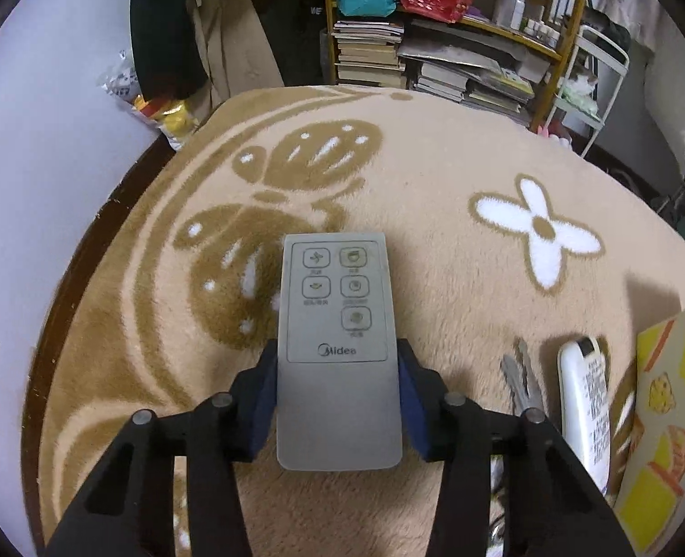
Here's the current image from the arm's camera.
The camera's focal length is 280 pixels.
Which has the lower depth value, the blanket seen at (455, 183) or the grey remote seen at (337, 341)? Answer in a sentence.
=> Of the two, the blanket seen at (455, 183) and the grey remote seen at (337, 341), the one nearest the camera is the grey remote.
Say the depth of the spot at (522, 389). In millimetres, please. Answer in a sentence.
=> The depth of the spot at (522, 389) is 112 millimeters.
Depth estimate for the spot at (525, 336), please. In millimetres, please. Answer in a sentence.
=> The spot at (525, 336) has a depth from the camera of 124 millimeters.
Which lies at the greater depth: the spot at (297, 164) or the spot at (498, 396)? Answer in a sentence.
=> Out of the spot at (297, 164) and the spot at (498, 396), the one further from the camera is the spot at (297, 164).
What's the depth of the spot at (214, 222) in this frame? In millimetres, please. Answer in a sentence.
=> In this image, the depth of the spot at (214, 222) is roughly 175 millimeters.
